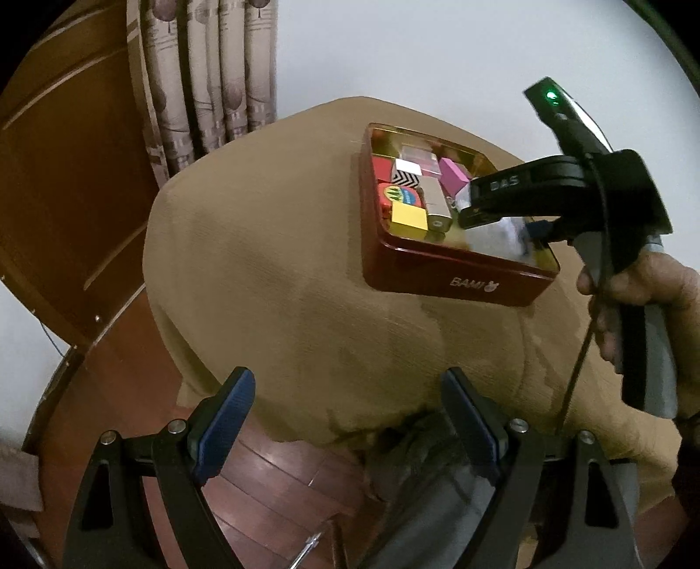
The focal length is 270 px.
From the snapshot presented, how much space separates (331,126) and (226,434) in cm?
46.1

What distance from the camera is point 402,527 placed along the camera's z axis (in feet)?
0.503

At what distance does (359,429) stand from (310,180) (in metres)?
0.287

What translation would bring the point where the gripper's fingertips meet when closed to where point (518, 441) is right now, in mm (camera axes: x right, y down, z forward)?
(50, 8, -70)

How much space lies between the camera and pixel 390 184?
263 millimetres

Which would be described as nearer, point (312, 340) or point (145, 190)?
point (312, 340)

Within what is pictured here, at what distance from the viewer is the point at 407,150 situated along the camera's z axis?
0.316 m

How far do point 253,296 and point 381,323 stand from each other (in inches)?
4.59

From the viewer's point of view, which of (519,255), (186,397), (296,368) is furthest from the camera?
(186,397)

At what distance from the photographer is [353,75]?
0.541m

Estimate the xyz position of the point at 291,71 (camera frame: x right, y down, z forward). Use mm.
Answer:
(-175, -681, 590)

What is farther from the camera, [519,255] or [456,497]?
[519,255]

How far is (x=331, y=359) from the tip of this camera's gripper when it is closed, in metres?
0.104

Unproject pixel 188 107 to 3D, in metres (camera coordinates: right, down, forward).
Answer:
(-0.430, -0.510, 0.492)

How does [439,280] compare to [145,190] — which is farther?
[145,190]

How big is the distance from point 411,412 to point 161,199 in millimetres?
377

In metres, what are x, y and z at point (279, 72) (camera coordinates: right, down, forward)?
(-0.217, -0.699, 0.603)

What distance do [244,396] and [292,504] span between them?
66.8 cm

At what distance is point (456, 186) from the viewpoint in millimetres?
291

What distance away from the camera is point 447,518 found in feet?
0.457

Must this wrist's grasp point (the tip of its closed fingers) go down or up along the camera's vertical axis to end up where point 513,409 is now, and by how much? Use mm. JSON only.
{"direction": "down", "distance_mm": 62}

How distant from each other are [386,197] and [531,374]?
21.0 cm

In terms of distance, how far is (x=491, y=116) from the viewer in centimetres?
47.1

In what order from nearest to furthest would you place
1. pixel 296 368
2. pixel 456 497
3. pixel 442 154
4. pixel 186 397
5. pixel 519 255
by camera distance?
1. pixel 456 497
2. pixel 519 255
3. pixel 296 368
4. pixel 442 154
5. pixel 186 397

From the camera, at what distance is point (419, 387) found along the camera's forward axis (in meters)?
0.215

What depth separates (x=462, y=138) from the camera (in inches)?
18.60

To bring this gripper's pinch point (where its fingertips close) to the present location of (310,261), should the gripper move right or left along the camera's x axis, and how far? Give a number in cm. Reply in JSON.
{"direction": "left", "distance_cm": 3.1}
